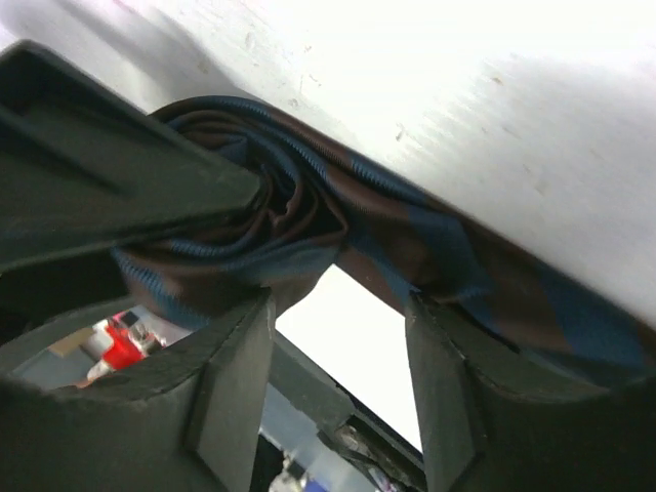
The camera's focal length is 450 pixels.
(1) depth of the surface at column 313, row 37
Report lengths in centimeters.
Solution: 11.6
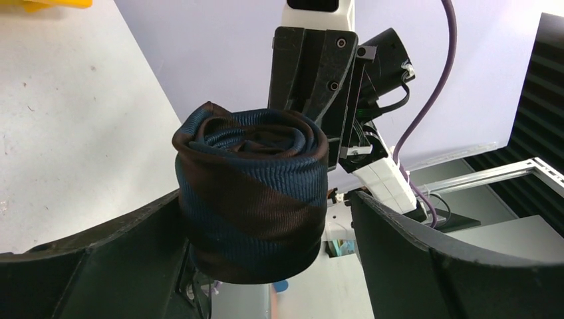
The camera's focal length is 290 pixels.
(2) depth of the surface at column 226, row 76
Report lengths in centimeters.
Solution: 69.9
